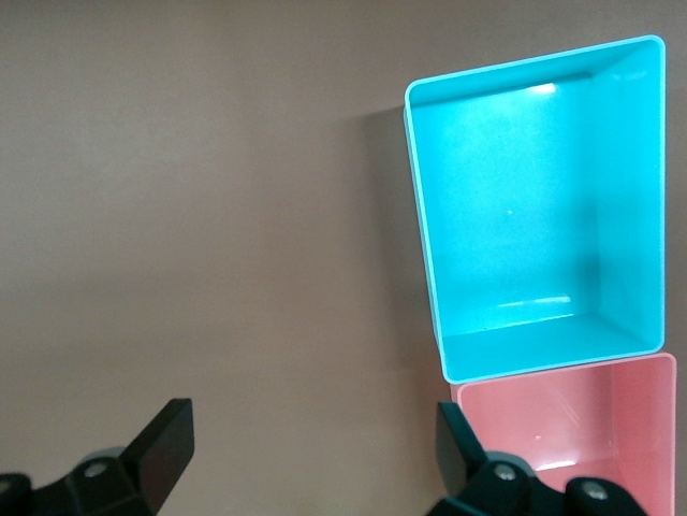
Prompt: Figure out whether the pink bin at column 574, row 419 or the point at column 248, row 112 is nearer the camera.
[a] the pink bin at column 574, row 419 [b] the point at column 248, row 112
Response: b

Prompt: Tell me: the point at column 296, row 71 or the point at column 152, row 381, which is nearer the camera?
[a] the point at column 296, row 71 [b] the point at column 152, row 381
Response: a

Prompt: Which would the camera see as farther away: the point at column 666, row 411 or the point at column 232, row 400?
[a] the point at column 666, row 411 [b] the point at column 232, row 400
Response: b

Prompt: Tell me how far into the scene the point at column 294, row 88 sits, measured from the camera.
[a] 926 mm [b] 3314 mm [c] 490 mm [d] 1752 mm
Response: c

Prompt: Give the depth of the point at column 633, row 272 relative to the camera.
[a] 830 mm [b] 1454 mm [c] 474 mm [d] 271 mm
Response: c

